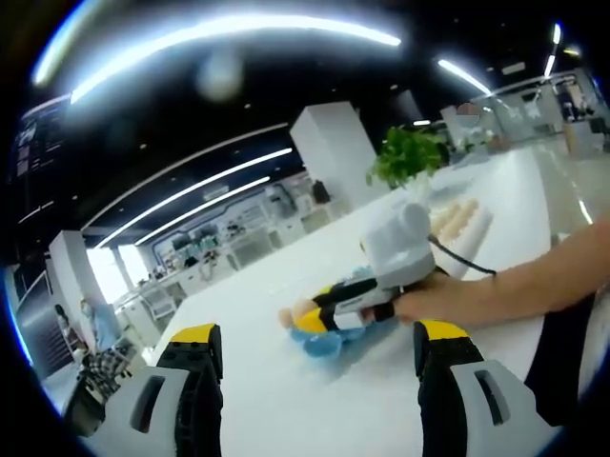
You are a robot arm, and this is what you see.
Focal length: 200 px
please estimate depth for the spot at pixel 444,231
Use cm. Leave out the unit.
36.6
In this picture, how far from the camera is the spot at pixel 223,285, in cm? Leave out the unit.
88.3
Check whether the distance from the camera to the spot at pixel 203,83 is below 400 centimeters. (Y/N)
Y.
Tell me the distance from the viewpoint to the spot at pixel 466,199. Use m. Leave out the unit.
0.576
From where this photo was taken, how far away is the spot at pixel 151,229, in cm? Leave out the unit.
403.6
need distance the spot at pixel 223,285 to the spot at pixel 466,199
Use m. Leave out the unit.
1.099
